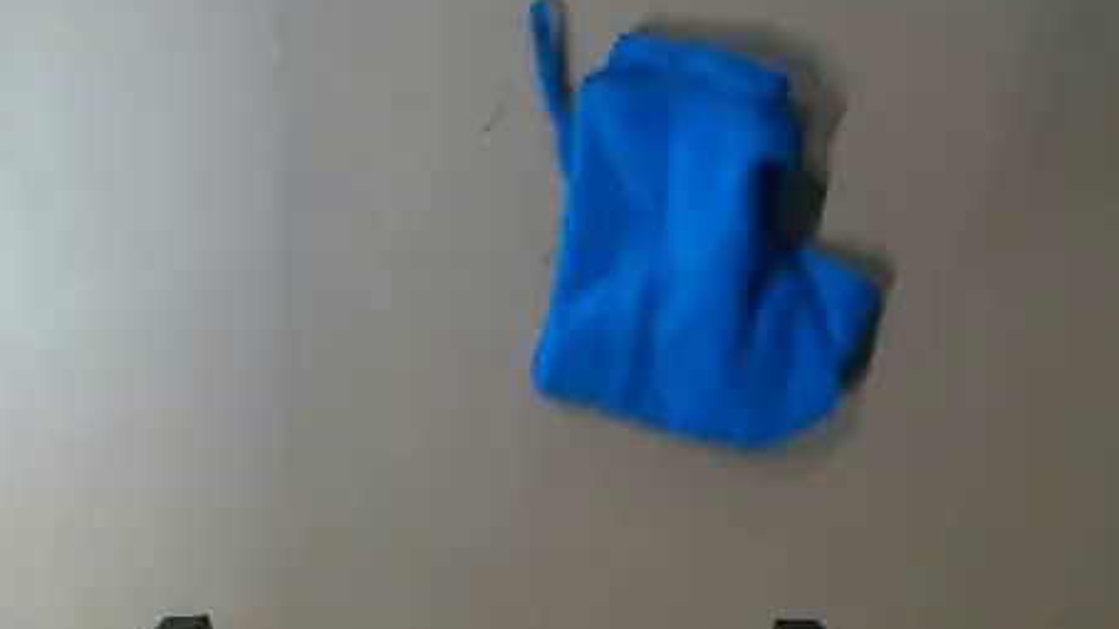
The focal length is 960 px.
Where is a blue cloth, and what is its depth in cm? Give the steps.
Position in the image: (694, 325)
Endpoints: (703, 46), (709, 439)
Size in pixels = √((709 − 703)² + (439 − 46)²) = 393 px
True size ≈ 15.1 cm
Distance = focal length × true size ÷ size in pixels = 960 × 15.1 ÷ 393 = 36.9 cm
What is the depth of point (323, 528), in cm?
42.4
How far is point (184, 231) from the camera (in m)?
0.383
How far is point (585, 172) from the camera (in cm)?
35.0
